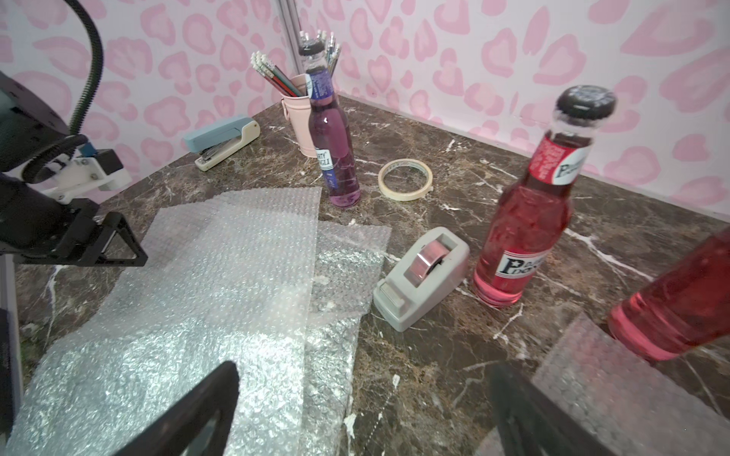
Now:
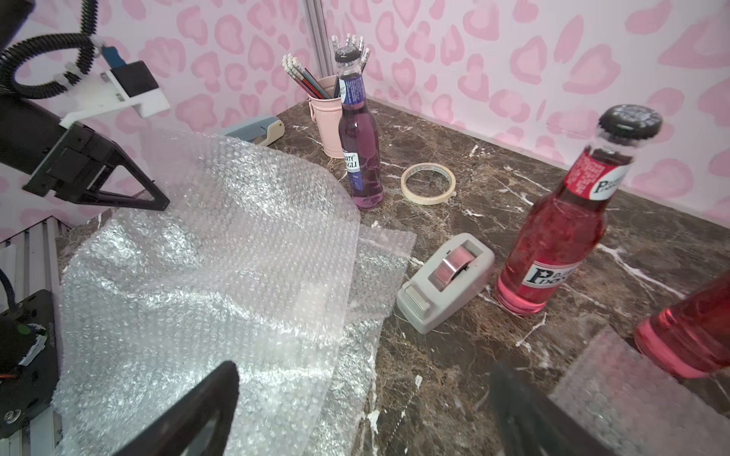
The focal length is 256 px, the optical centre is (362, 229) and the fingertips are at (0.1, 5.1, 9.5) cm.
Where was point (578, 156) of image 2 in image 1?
[540, 141]
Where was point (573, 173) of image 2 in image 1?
[536, 159]
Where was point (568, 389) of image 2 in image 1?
[544, 379]
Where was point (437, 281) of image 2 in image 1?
[412, 277]
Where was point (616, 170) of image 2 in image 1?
[576, 152]
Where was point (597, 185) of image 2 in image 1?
[558, 169]
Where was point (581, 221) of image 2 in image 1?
[546, 207]
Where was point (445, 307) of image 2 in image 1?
[420, 303]
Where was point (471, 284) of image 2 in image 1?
[446, 278]
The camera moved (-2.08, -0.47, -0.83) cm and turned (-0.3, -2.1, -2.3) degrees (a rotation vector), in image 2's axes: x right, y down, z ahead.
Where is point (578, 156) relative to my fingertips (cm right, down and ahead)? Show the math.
In image 1: (540, 141)
Lens distortion: small
Without the rotation = (540, 141) rotated by (0.3, 2.1, 2.3) degrees = (558, 145)
Shift in x = 558 - 578 = -20 px
Pixels from centre = 558 - 362 = 196 px
Depth = (focal length * move right - pixels from centre * move ahead) / shift = (256 * (-2.08) - 196 * (-0.83)) / (-20) = (-532.48 - (-162.68)) / (-20) = -369.8 / (-20) = 18.5 cm
Right of the camera: about 15.7 cm
Down from the camera: about -4.9 cm
From the fingertips = (right, down, depth) - fingertips = (15.7, -4.9, 18.5) - (0.1, 5.1, 9.5) = (15.6, -10.0, 9.0) cm
Would closing now pinch that exact spot? no
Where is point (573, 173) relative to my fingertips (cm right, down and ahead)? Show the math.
In image 1: (536, 159)
Lens distortion: small
Without the rotation = (536, 159) rotated by (0.3, 2.1, 2.3) degrees = (553, 163)
Shift in x = 553 - 573 = -20 px
Pixels from centre = 553 - 362 = 191 px
Depth = (focal length * move right - pixels from centre * move ahead) / shift = (256 * (-2.08) - 191 * (-0.83)) / (-20) = (-532.48 - (-158.53)) / (-20) = -373.95 / (-20) = 18.7 cm
Right of the camera: about 15.5 cm
Down from the camera: about -3.8 cm
From the fingertips = (right, down, depth) - fingertips = (15.5, -3.8, 18.7) - (0.1, 5.1, 9.5) = (15.4, -8.9, 9.2) cm
Would closing now pinch that exact spot? no
